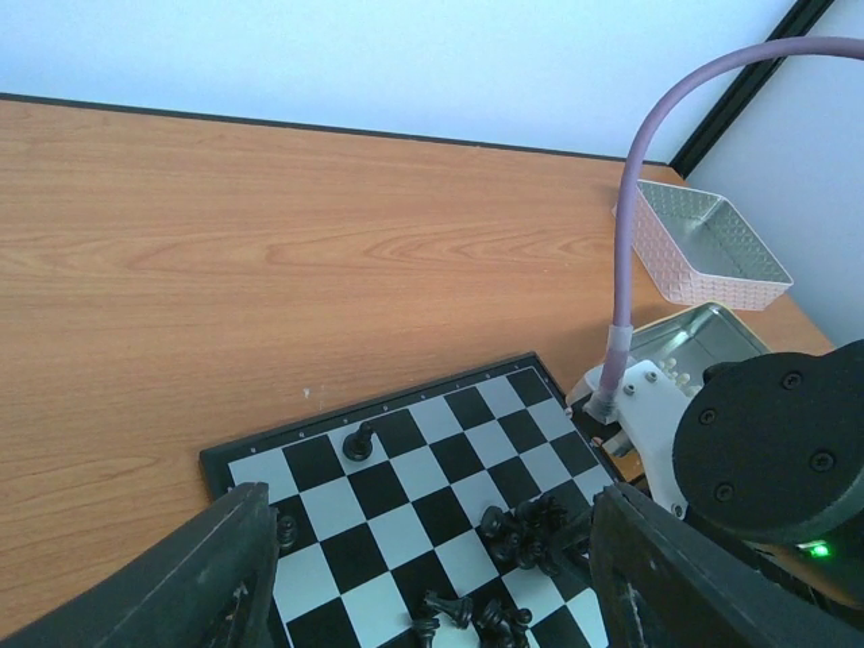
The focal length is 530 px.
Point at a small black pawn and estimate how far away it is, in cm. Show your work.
Position in the image: (358, 442)
Opposite edges: (355, 461), (360, 425)
Span in pixels = sqrt((360 - 355)^2 + (461 - 425)^2) = 36 px
Real span ≈ 2.4 cm
Depth = focal length * real span / span in pixels = 530 * 2.4 / 36 = 35.3 cm
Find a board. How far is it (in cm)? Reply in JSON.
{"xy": [483, 438], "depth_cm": 38.7}
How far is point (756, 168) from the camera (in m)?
0.814
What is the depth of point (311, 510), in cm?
31.4
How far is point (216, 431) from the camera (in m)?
0.343
